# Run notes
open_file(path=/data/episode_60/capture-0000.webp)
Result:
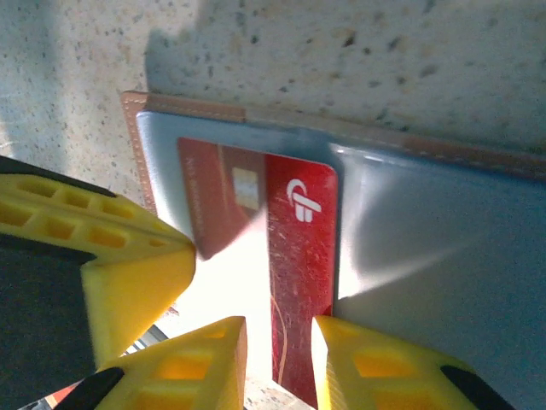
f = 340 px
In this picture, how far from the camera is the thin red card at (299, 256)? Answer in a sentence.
Measured from the camera, the thin red card at (299, 256) is 90 millimetres away.
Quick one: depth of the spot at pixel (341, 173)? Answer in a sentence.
The photo places the spot at pixel (341, 173) at a depth of 74 millimetres.
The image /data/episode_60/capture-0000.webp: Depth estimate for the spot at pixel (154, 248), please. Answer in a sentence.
The range from the camera to the spot at pixel (154, 248) is 100 millimetres.
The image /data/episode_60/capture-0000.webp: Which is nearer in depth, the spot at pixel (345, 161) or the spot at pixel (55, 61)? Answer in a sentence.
In the comparison between the spot at pixel (345, 161) and the spot at pixel (55, 61), the closer to the camera is the spot at pixel (345, 161).
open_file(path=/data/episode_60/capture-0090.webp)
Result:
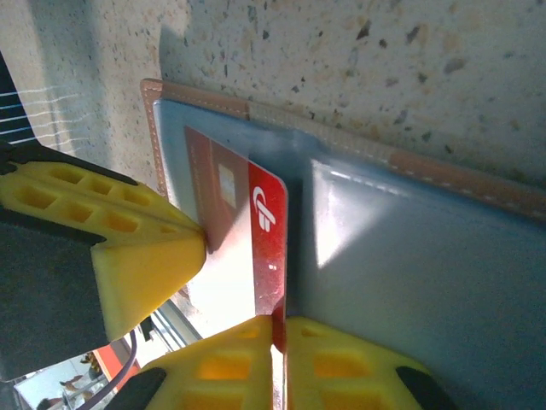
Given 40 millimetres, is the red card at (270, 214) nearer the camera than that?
No
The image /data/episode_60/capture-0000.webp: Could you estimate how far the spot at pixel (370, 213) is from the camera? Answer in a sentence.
The estimated depth of the spot at pixel (370, 213) from the camera is 73 millimetres.
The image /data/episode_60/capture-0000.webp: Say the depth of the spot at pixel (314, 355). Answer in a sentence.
The camera is separated from the spot at pixel (314, 355) by 89 millimetres.
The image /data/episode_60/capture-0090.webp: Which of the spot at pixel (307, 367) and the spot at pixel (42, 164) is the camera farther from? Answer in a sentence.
Between the spot at pixel (307, 367) and the spot at pixel (42, 164), the one lying at greater depth is the spot at pixel (42, 164).
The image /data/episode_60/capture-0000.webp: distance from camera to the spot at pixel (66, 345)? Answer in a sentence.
The camera sees the spot at pixel (66, 345) at a depth of 85 millimetres.
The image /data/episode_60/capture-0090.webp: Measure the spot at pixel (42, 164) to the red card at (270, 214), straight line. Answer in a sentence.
The vector from the spot at pixel (42, 164) to the red card at (270, 214) has a length of 84 millimetres.
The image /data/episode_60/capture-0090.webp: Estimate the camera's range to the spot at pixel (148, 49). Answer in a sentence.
The camera sees the spot at pixel (148, 49) at a depth of 120 millimetres.
